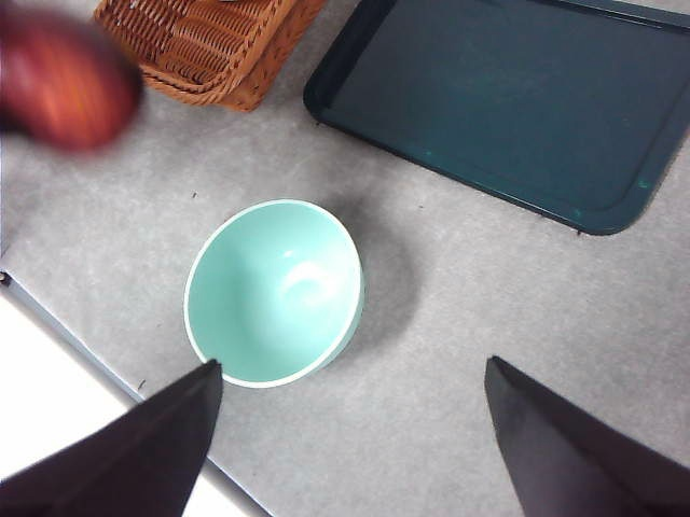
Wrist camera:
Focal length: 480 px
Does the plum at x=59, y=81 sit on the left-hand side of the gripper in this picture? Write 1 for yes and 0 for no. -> 1
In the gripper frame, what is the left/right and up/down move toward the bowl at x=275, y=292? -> Left: 55 mm, down: 74 mm.
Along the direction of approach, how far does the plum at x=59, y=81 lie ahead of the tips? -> 72 mm.
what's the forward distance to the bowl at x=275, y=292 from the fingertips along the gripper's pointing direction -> 204 mm.
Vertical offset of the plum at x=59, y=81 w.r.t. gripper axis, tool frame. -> Up: 68 mm.
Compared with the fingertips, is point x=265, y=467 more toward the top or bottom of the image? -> Bottom.
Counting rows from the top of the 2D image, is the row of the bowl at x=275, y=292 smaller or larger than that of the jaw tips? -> Smaller.
